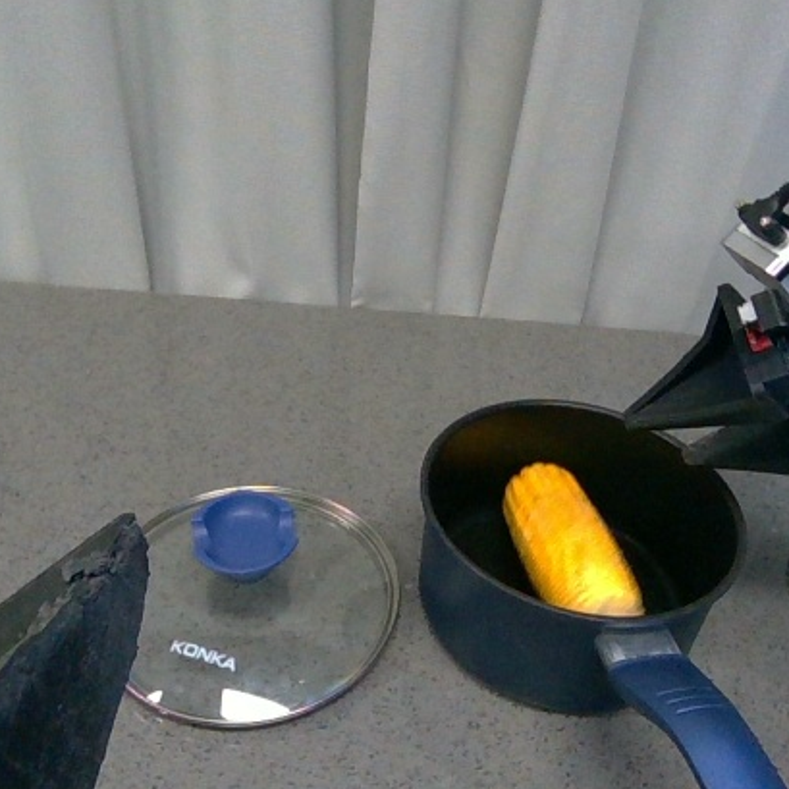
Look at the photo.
Operator: quick one: wrist camera frame, up or down for the fingers to point at the lid at (267, 602)
Robot: down
Operator: How far the fingers are from the pot at (508, 631) in inches? No need to be exact. Say it as you would aloud.
Robot: eleven inches
Operator: What's the approach distance from the fingertips to the lid at (267, 602) in inches? No need to be exact. Say it as you would aloud.
Robot: nine inches
